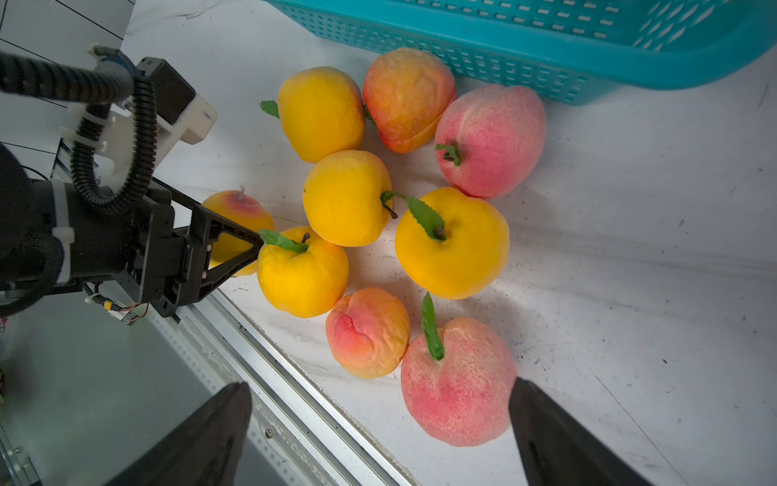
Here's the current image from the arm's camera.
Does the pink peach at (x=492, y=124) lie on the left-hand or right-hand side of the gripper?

right

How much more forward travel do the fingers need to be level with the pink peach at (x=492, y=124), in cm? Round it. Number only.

12

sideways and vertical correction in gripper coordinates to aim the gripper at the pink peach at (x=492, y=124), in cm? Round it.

right 7, then up 7

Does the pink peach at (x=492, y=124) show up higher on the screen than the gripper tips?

yes

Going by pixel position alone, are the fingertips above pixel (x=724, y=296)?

no

